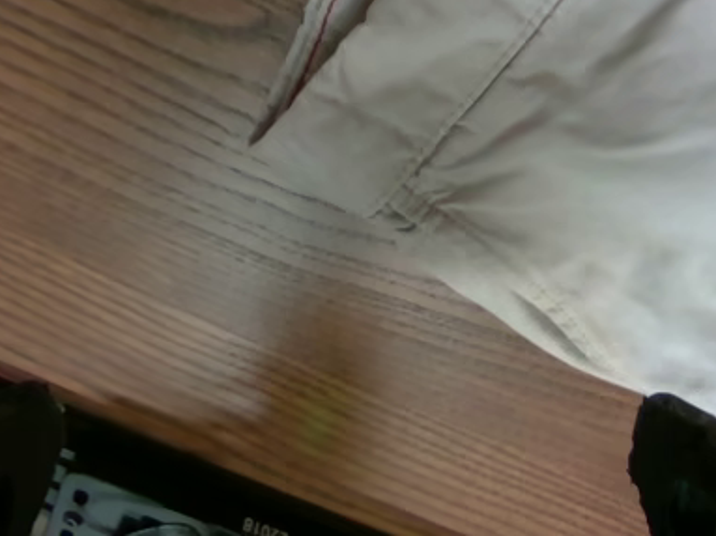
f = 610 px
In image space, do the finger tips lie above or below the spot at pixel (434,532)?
above
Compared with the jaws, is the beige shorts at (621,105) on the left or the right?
right
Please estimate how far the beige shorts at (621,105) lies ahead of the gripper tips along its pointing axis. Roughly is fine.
approx. 9 centimeters
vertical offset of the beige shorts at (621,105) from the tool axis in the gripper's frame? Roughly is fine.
2 centimeters up
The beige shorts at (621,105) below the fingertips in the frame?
no
